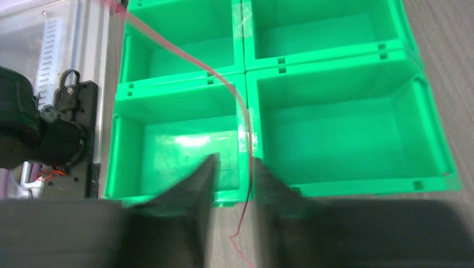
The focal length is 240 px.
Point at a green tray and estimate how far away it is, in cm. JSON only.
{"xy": [349, 136], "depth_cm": 27.2}
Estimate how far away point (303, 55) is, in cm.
22.6
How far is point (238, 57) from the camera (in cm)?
24.0
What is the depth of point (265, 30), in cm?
33.4
